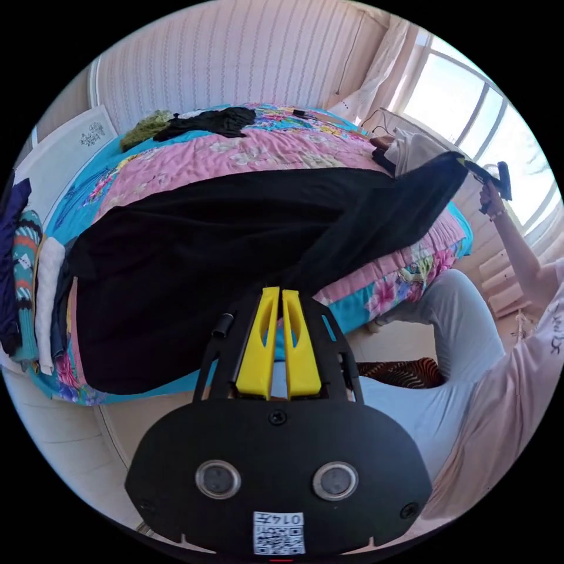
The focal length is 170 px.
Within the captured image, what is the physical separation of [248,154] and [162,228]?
52.2cm

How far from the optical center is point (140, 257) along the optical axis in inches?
12.50

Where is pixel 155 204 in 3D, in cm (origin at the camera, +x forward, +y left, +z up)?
(35.3, 36.9, 23.9)

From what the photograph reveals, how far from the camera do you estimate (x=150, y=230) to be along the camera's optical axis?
0.336 meters

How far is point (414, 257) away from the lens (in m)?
0.489

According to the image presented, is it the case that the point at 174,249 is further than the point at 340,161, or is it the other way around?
the point at 340,161

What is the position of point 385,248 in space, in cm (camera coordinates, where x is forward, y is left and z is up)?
(43.1, -29.8, 11.6)

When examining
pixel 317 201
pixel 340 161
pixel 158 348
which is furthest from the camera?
pixel 340 161

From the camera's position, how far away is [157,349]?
0.277 meters

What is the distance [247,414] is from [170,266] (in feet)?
1.274

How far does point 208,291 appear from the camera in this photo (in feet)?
1.107

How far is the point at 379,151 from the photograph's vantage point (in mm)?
731

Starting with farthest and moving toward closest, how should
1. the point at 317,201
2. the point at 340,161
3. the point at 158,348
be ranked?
the point at 340,161, the point at 317,201, the point at 158,348

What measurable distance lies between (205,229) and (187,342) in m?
0.267

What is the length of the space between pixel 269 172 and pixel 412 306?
798 mm

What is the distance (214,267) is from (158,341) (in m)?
0.207

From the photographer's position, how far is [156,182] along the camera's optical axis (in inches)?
17.49

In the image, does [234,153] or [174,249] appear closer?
[174,249]

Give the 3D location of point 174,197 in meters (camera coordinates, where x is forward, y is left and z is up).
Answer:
(0.379, 0.322, 0.265)

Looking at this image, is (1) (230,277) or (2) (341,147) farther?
(2) (341,147)

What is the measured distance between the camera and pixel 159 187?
435mm

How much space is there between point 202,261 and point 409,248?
65.2cm

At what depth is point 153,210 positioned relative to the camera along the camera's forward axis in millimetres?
346
